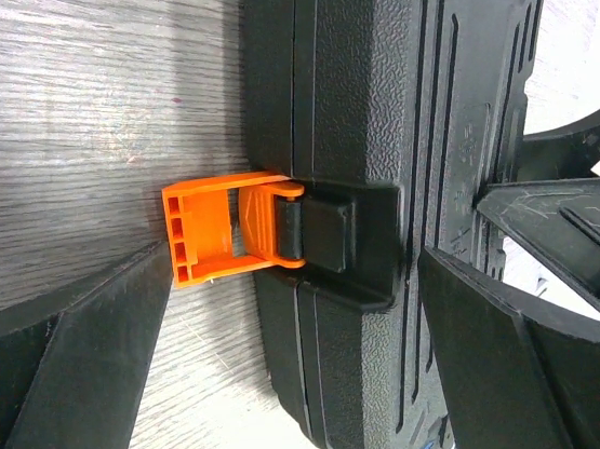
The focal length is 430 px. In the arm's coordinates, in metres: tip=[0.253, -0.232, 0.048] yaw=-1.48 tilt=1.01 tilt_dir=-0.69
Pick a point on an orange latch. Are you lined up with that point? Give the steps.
Orange latch: pixel (197, 203)
Going straight down, the gripper lands at: (273, 246)
Offset right in the picture ~ -0.020 m
Offset up in the picture ~ 0.016 m
Picture right, in the arm's axes = (cos(yaw), sin(yaw)) = (cos(-1.48), sin(-1.48)) = (0.091, -0.996)
Picture up, in the arm's axes = (-sin(yaw), cos(yaw)) = (0.996, 0.091)
Move = offset right * picture right + offset up * picture up = -0.020 * (0.091, -0.996) + 0.016 * (0.996, 0.091) = (0.014, 0.021) m
New position = tip + move = (0.253, -0.232) + (0.014, 0.021) = (0.267, -0.211) m
Length of the move = sqrt(0.014**2 + 0.021**2) = 0.025 m
Lined up (within 0.02 m)? 0.025 >= 0.02, so no
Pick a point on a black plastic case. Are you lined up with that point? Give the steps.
Black plastic case: pixel (389, 52)
Going straight down, the gripper lands at: (273, 246)
Offset right in the picture ~ 0.006 m
Offset up in the picture ~ 0.066 m
Picture right, in the arm's axes = (cos(yaw), sin(yaw)) = (cos(-1.48), sin(-1.48)) = (0.091, -0.996)
Picture up, in the arm's axes = (-sin(yaw), cos(yaw)) = (0.996, 0.091)
Move = offset right * picture right + offset up * picture up = 0.006 * (0.091, -0.996) + 0.066 * (0.996, 0.091) = (0.066, 0.000) m
New position = tip + move = (0.253, -0.232) + (0.066, 0.000) = (0.319, -0.232) m
Length of the move = sqrt(0.066**2 + 0.000**2) = 0.066 m
Lined up (within 0.02 m)? 0.066 >= 0.02, so no
